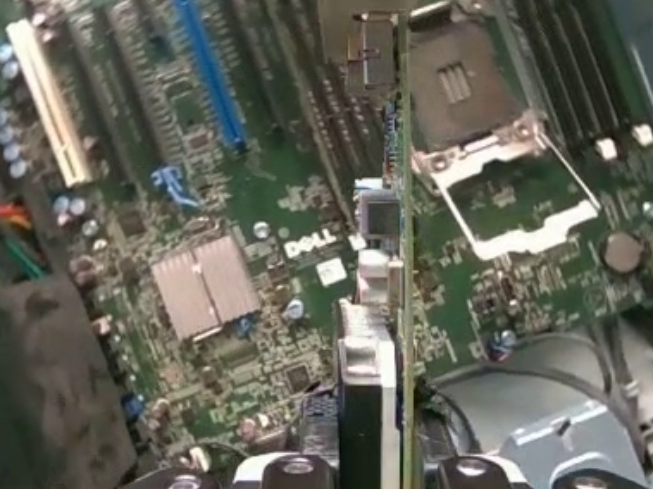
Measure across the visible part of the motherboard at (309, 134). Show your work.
True span ≈ 31.0 cm
Edge pixels: (40, 241), (607, 16)
Apparent span = √((607 − 40)² + (241 − 16)²) = 610 px
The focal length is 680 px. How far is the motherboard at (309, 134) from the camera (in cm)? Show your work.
Depth = focal length × true span / apparent span = 680 × 31.0 / 610 = 34.6 cm
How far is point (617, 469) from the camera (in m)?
0.275
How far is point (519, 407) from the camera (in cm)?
36.5
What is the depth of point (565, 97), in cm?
35.3
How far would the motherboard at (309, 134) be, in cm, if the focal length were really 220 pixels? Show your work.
Depth = focal length × true span / apparent span = 220 × 31.0 / 610 = 11.2 cm
